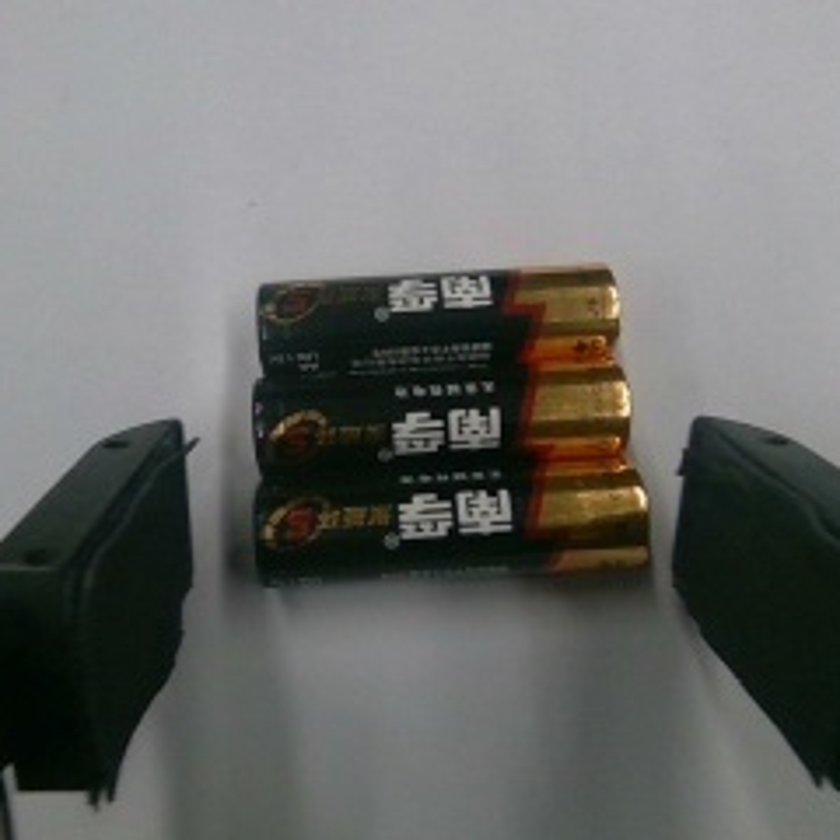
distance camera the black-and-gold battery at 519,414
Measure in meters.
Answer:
0.096 m.
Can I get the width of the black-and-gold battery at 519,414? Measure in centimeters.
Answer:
1.1 cm.
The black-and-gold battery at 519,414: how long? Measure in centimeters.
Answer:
4.8 cm.
